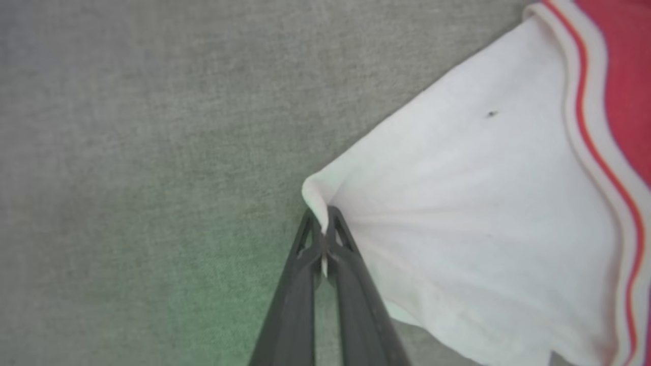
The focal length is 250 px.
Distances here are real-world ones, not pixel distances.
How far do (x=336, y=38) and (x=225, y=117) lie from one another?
0.059m

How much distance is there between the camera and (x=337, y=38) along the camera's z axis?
10.6 centimetres

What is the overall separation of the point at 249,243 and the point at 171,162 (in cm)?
4.7

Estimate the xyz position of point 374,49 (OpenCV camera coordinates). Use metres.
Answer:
(0.022, -0.056, 0.107)

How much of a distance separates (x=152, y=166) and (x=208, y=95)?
38mm

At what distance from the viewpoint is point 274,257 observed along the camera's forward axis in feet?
0.352

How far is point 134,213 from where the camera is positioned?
0.105 m

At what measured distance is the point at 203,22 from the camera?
0.341 ft

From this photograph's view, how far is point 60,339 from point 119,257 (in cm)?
5.3

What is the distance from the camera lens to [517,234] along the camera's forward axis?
0.111 meters

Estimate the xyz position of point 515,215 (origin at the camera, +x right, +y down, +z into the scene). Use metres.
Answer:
(0.087, 0.017, 0.111)

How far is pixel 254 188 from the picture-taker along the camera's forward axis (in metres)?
0.106

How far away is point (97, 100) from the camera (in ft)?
0.337

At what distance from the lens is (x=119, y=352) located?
107mm

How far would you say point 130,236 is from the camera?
0.344 feet

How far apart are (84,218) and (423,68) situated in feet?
0.534

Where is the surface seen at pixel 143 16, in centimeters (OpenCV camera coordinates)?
(-7.8, -7.0, 10.3)

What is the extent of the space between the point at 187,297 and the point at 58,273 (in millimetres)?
60
